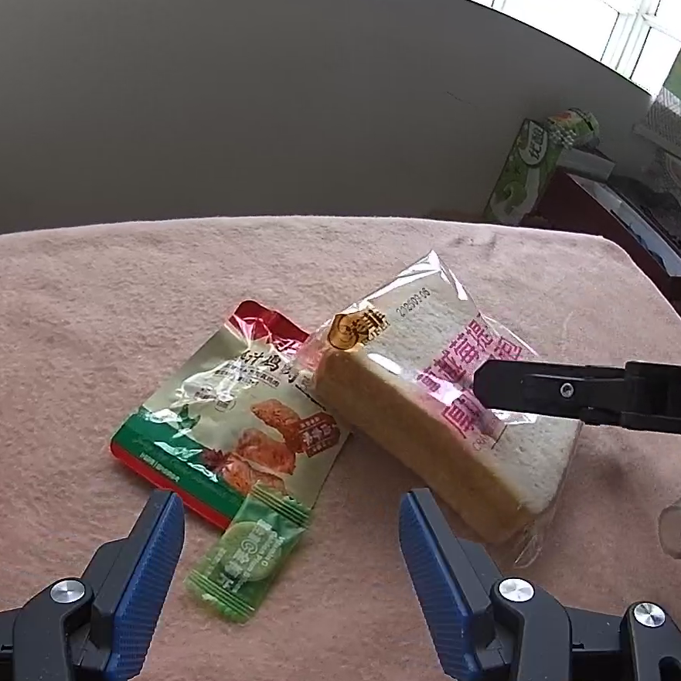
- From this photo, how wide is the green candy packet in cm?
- 2.2 cm
